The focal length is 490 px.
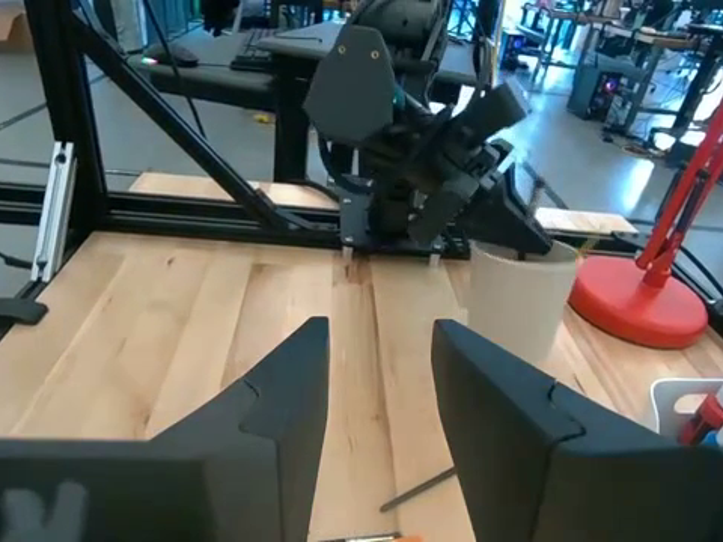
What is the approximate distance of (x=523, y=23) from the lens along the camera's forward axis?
5.575m

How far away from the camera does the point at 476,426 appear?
8.1 centimetres

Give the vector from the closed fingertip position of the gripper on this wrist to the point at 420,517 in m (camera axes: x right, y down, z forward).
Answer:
(0.033, 0.146, 0.216)

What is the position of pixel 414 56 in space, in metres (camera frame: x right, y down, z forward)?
(0.042, -0.169, 0.386)

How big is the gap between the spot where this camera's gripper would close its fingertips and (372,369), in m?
0.335

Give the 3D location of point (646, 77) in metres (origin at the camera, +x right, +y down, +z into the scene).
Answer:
(2.468, -1.675, 4.289)

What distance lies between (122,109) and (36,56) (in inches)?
135.11

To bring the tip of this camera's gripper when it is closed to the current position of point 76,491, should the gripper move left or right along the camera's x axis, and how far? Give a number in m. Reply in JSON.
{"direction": "left", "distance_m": 0.027}

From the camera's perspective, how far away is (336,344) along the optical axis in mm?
460

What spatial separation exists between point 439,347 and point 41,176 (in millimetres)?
3020

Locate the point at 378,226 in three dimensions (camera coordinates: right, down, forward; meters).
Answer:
(0.021, -0.054, 0.602)

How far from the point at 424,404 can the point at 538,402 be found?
0.356 metres

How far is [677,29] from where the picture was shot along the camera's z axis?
4.192m

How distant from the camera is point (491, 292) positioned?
38.5cm

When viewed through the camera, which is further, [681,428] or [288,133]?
[288,133]

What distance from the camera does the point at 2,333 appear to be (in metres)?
0.414

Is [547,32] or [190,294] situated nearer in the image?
[190,294]

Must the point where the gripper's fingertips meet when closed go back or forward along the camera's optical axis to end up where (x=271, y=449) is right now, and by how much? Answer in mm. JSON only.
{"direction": "back", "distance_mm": 53}

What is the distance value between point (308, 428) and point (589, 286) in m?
0.542

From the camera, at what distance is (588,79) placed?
15.726 ft

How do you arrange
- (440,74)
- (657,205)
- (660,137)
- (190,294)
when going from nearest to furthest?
(190,294) < (440,74) < (657,205) < (660,137)

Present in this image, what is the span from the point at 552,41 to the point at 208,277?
230.25 inches

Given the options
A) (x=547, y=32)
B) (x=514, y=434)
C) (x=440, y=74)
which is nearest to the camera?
(x=514, y=434)

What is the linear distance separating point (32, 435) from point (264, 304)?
0.737ft

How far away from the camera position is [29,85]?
3.779 m

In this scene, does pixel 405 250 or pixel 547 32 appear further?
pixel 547 32

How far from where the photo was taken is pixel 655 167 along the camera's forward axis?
12.608ft
